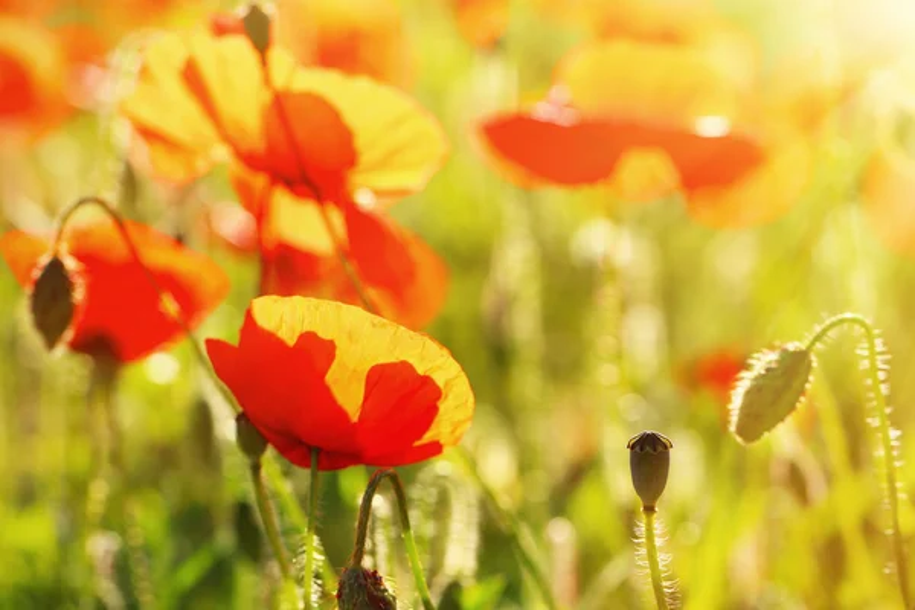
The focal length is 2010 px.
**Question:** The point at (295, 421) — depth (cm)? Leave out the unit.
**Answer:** 41.3

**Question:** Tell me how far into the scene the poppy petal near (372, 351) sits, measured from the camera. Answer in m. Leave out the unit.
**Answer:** 0.404

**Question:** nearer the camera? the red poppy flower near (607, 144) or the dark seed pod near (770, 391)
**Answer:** dark seed pod

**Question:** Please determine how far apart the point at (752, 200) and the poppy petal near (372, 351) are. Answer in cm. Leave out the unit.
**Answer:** 25.4

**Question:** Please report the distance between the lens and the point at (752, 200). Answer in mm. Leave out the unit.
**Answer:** 629

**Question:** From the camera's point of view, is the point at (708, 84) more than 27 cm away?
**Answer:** Yep

